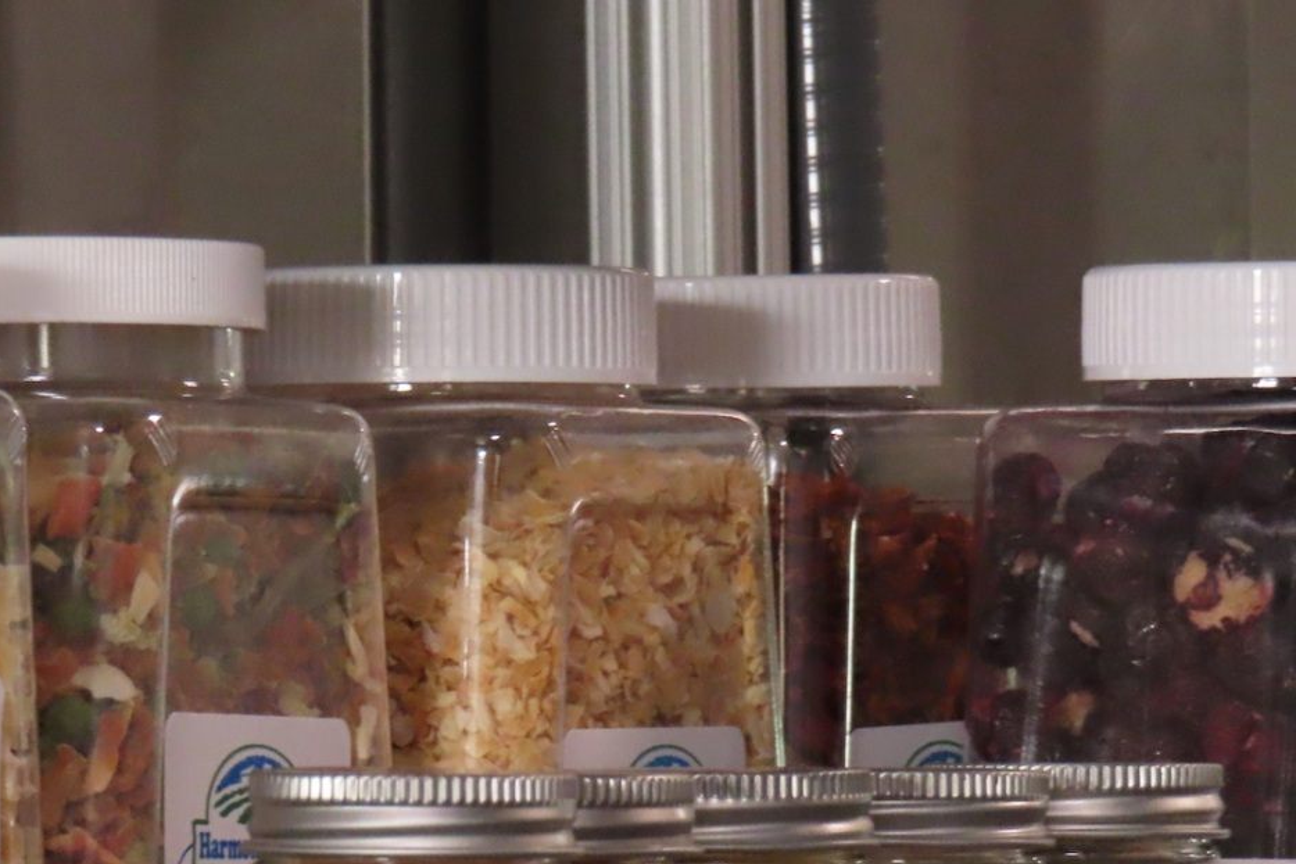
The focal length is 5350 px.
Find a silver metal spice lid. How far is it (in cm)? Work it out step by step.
Pixel: (408, 813)
Edge pixels: (249, 813), (575, 813)
Size in pixels = 575 - 249 = 326 px
Actual size ≈ 4.4 cm
Depth = focal length × actual size / size in pixels = 5350 × 4.4 / 326 = 72.2 cm
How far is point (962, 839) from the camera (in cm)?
78.2
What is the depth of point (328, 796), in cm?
72.5
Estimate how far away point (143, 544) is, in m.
0.83
